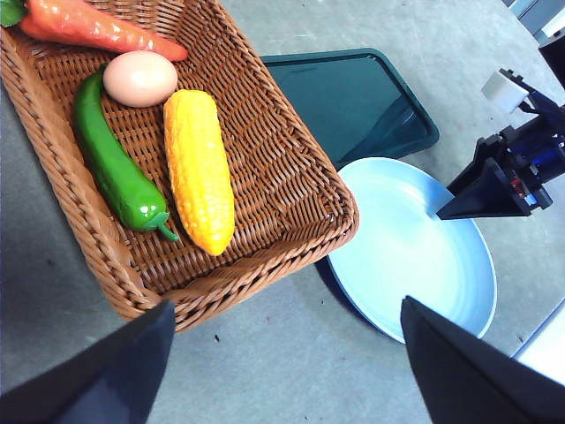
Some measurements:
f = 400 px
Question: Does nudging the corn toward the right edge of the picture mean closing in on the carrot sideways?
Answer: no

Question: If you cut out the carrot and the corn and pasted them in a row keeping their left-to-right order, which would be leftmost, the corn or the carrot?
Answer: the carrot

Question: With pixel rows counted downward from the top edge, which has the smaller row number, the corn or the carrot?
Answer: the carrot

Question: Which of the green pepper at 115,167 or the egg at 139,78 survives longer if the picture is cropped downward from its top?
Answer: the green pepper

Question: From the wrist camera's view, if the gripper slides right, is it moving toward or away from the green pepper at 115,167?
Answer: away from

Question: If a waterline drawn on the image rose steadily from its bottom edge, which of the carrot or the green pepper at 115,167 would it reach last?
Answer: the carrot

